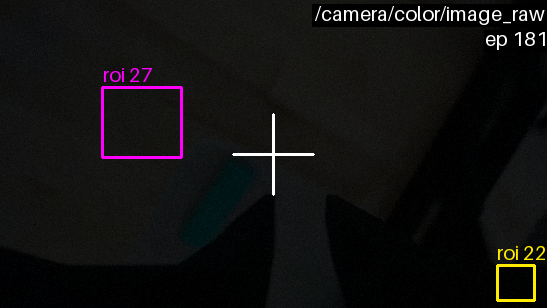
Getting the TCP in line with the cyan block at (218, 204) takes 6 cm to the left and 6 cm down.
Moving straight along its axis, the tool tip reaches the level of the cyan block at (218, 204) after 10 cm.
